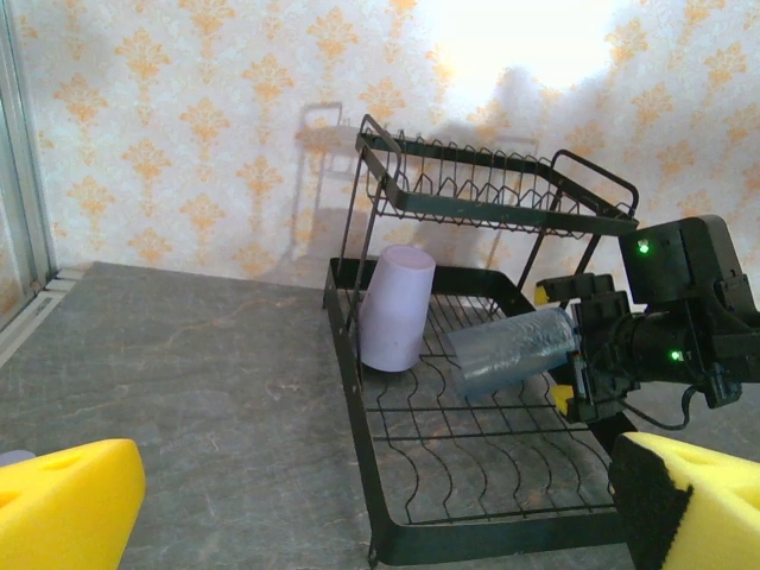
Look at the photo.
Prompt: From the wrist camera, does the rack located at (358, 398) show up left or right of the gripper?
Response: From what I can see, left.

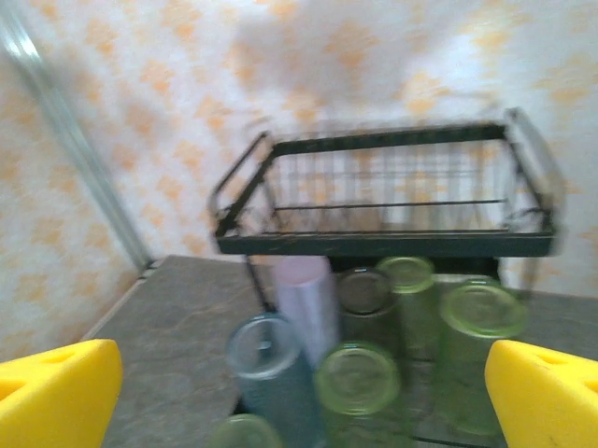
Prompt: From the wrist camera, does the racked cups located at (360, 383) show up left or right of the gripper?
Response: From what I can see, right.

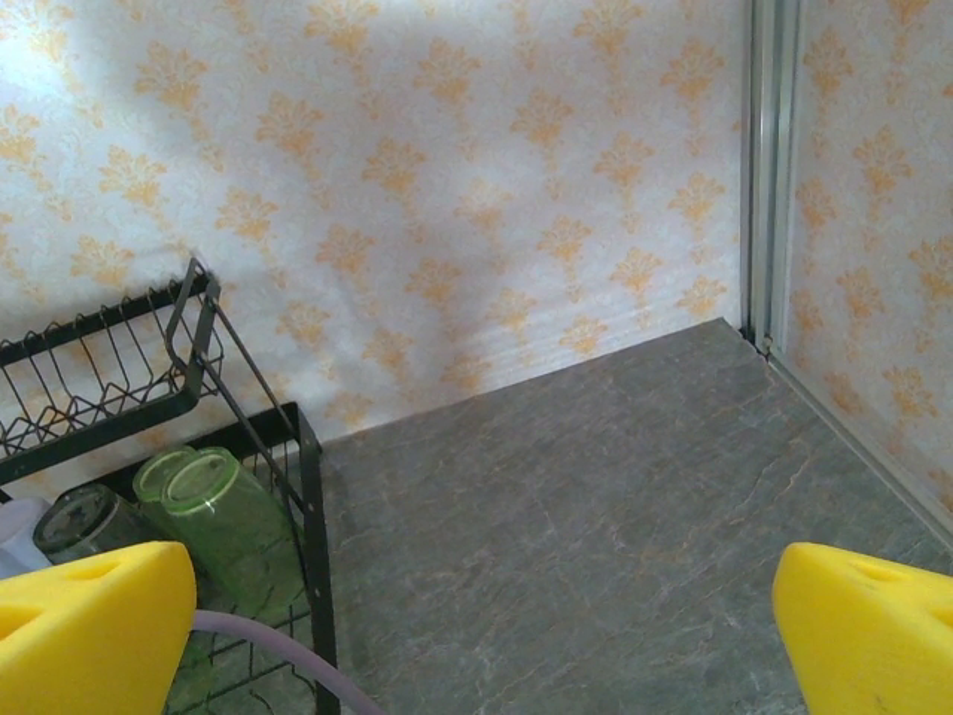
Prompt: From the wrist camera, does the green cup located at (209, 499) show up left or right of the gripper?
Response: From what I can see, left.

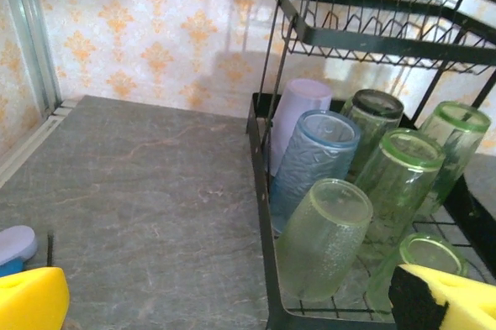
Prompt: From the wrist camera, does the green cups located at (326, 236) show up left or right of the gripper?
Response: From what I can see, right.

